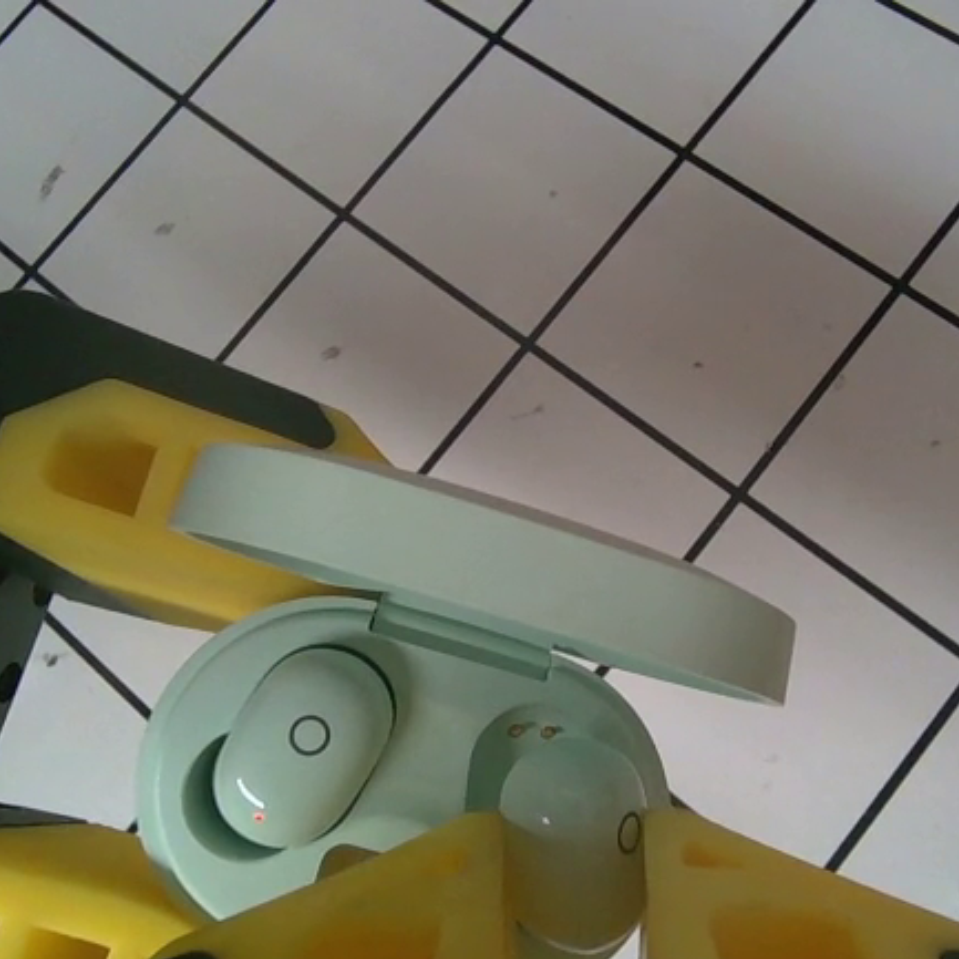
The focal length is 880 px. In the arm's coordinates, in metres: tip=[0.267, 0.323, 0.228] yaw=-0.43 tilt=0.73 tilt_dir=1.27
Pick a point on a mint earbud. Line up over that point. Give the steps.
Mint earbud: pixel (579, 838)
Spot straight below the gripper: (574, 863)
Gap right in the image ≈ 0.001 m
Gap up in the image ≈ 0.003 m
Image right, in the arm's axes = (cos(yaw), sin(yaw)) = (cos(-0.43), sin(-0.43)) = (0.909, -0.417)
Image up, in the arm's axes = (-sin(yaw), cos(yaw)) = (0.417, 0.909)
Move = gap right × image right + gap up × image up = 0.001 × (0.909, -0.417) + 0.003 × (0.417, 0.909) = (0.002, 0.002) m
Target = tip + move = (0.267, 0.323) + (0.002, 0.002) = (0.269, 0.325) m
Length of the move = √(0.002² + 0.002²) = 0.003 m
Lined up before the move (within 0.02 m)? 0.003 < 0.02, so yes
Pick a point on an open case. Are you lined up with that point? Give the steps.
Open case: pixel (468, 572)
Spot straight below the gripper: (574, 863)
Gap right in the image ≈ -0.003 m
Gap up in the image ≈ 0.024 m
Image right, in the arm's axes = (cos(yaw), sin(yaw)) = (cos(-0.43), sin(-0.43)) = (0.909, -0.417)
Image up, in the arm's axes = (-sin(yaw), cos(yaw)) = (0.417, 0.909)
Move = gap right × image right + gap up × image up = -0.003 × (0.909, -0.417) + 0.024 × (0.417, 0.909) = (0.007, 0.023) m
Target = tip + move = (0.267, 0.323) + (0.007, 0.023) = (0.274, 0.346) m
Length of the move = √(0.007² + 0.023²) = 0.024 m
Lined up (within 0.02 m)? 0.024 ≥ 0.02, so no
